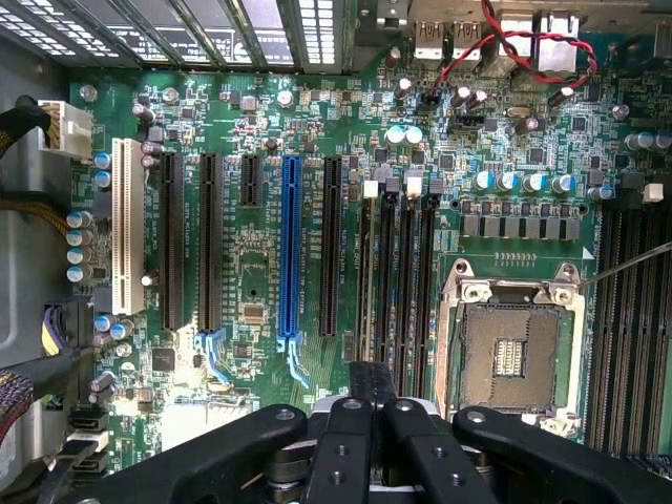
Taking depth into account, the blue socket at x=289, y=246 and the silver processor socket at x=509, y=341 are 12.4 centimetres apart.
In camera coordinates, the blue socket at x=289, y=246 has a depth of 20.7 centimetres.
From the viewpoint of this photo, the silver processor socket at x=509, y=341 is 21.4 centimetres away.
Straight-line distance, point x=142, y=305 to point x=235, y=237: 5.8 centimetres.
A string stretched from point x=434, y=103 to point x=549, y=103 would measure 6.3 centimetres.
The distance from point x=667, y=140 to point x=600, y=249 is 6.3 centimetres.
The distance between the camera and point x=142, y=305 comes out to 20.8 centimetres.
The depth of point x=434, y=103 is 19.2 centimetres.
